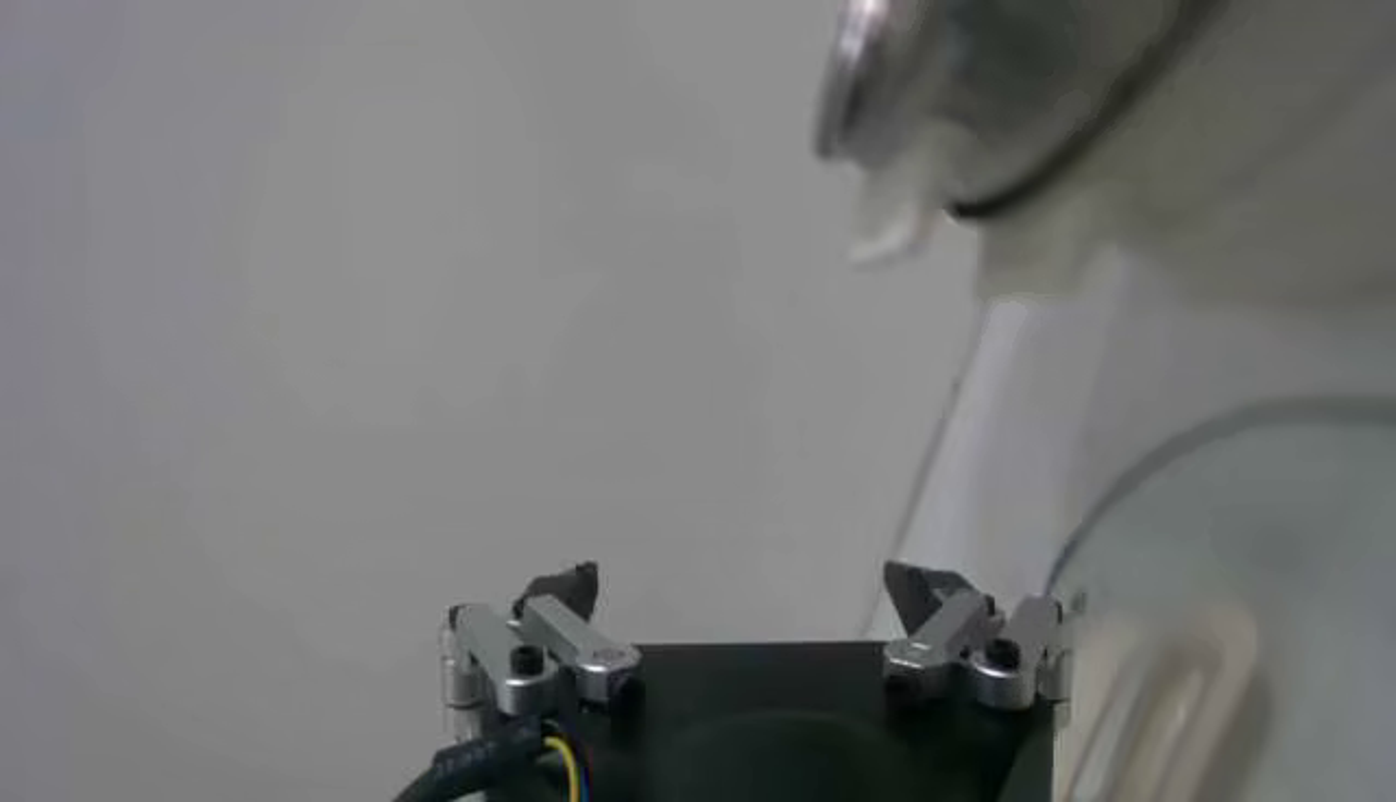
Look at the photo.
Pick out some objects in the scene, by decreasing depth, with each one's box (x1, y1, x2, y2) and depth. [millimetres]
clear round lid: [1051, 401, 1396, 802], 300 mm
beige plastic handle: [1054, 606, 1259, 802], 276 mm

